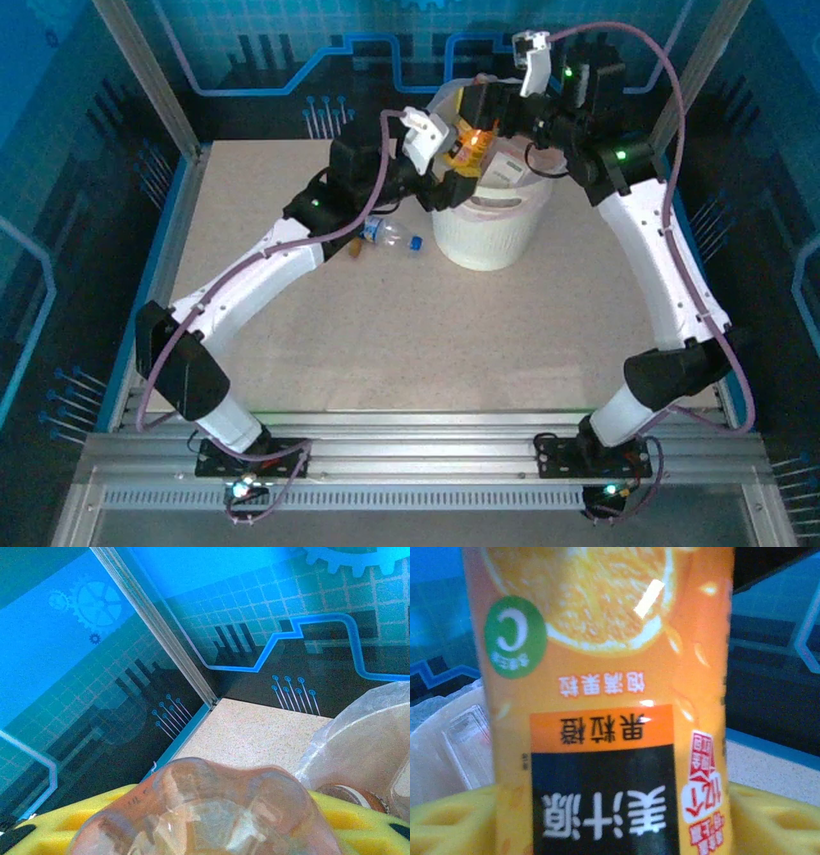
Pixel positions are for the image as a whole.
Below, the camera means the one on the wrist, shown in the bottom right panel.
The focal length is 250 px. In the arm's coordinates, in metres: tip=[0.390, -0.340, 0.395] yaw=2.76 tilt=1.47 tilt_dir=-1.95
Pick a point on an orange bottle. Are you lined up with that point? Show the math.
Orange bottle: pixel (602, 675)
Going straight down, the gripper lands at: (618, 792)
Gap right in the image ≈ -0.002 m
Gap up in the image ≈ -0.009 m (measured parallel to the ground, though from here the point appears above the landing spot)
Image right, in the arm's axes = (cos(yaw), sin(yaw)) = (cos(2.76), sin(2.76)) = (-0.928, 0.372)
Image up, in the arm's axes = (-sin(yaw), cos(yaw)) = (-0.372, -0.928)
Move = gap right × image right + gap up × image up = -0.002 × (-0.928, 0.372) + (-0.009) × (-0.372, -0.928) = (0.005, 0.008) m
New position = tip + move = (0.390, -0.340) + (0.005, 0.008) = (0.395, -0.332) m
Distance to move = √(0.005² + 0.008²) = 0.009 m
Lined up (within 0.02 m)? 0.009 < 0.02, so yes
